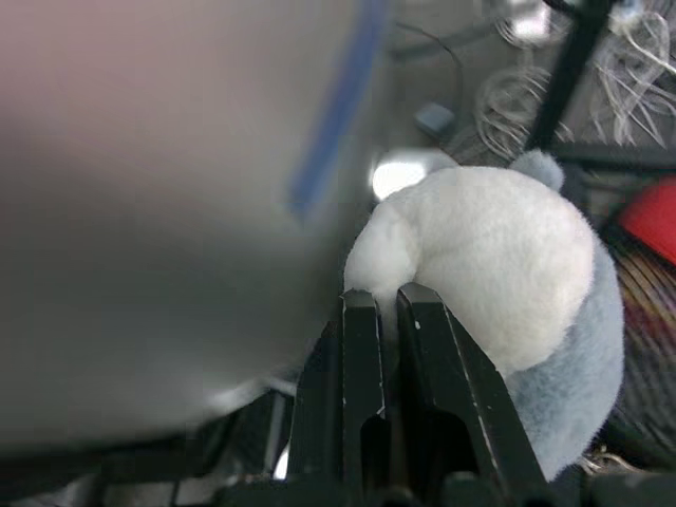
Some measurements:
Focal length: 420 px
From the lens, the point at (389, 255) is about 10.2cm away.
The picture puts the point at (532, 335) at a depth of 9.1cm.
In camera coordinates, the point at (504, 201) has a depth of 9.7cm.
